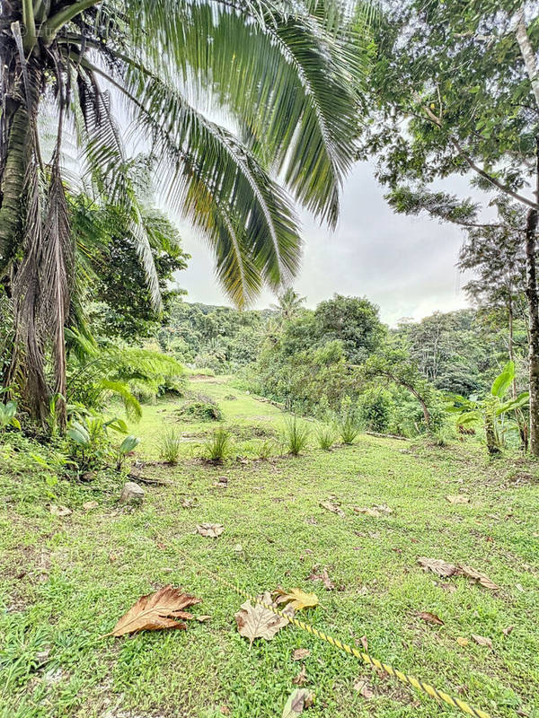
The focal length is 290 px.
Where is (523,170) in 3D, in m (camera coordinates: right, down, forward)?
(2.96, -2.21, 3.44)

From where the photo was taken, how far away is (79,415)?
8.98 feet

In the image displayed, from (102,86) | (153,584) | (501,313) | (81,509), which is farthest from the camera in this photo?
(501,313)

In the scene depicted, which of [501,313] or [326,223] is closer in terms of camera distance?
[326,223]

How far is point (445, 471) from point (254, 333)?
68.0 ft

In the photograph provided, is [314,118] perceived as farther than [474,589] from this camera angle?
Yes

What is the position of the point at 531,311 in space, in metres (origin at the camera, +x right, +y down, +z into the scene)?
(3.15, -0.57, 3.54)

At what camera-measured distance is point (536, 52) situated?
7.75 feet

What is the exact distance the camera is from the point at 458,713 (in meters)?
0.87

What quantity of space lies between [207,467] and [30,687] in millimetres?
2591

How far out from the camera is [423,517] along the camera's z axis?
2.27 metres

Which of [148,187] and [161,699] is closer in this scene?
[161,699]

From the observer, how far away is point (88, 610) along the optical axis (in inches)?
43.8

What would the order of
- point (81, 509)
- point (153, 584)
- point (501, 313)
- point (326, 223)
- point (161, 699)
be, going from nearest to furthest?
point (161, 699), point (153, 584), point (81, 509), point (326, 223), point (501, 313)

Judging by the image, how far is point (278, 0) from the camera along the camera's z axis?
6.06ft

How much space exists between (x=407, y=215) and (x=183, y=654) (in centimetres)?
530

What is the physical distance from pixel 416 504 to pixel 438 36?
4.00 meters

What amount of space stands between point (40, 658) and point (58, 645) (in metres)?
0.05

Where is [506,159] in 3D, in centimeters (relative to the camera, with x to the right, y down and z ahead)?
(287, -242, 357)

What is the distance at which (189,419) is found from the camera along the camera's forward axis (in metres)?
7.00

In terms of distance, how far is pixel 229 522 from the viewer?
201 cm

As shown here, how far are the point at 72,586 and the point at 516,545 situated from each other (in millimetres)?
2496

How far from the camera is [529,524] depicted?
2139 mm
